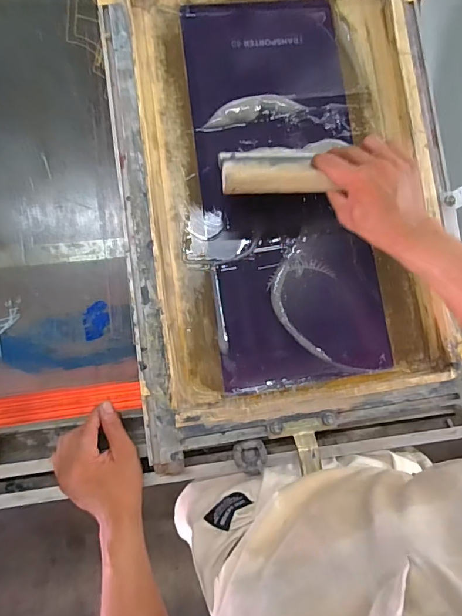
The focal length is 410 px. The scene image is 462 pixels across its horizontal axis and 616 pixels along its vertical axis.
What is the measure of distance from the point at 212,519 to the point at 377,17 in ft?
2.247

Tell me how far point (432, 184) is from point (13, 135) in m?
0.544

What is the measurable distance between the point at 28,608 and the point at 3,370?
3.932ft

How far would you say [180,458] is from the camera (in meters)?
0.494

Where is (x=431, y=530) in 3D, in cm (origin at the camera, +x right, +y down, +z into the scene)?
(13.1, 14.4, 26.6)

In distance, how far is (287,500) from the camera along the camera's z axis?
1.304 ft

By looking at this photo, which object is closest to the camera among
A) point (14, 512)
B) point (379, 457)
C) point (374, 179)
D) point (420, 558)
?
point (420, 558)

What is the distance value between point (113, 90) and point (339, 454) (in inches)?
21.18

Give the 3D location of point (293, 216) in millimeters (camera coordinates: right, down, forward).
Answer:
(84, -122, 538)

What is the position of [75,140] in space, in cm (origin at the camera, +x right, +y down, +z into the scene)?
(-20.0, -21.9, 54.4)

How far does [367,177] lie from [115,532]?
1.467 ft

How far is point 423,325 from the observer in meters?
0.534

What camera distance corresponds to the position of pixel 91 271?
547mm

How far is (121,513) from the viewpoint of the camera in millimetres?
464

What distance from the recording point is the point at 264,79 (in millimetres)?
544

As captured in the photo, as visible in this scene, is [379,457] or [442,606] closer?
[442,606]

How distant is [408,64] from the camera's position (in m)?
0.525

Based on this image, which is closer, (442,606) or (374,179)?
(442,606)

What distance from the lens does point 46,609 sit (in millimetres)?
1343

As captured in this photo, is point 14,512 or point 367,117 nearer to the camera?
point 367,117

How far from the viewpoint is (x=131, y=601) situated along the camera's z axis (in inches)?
16.54

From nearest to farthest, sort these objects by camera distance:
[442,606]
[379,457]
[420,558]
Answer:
[442,606] → [420,558] → [379,457]

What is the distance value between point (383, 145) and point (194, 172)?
0.242 m
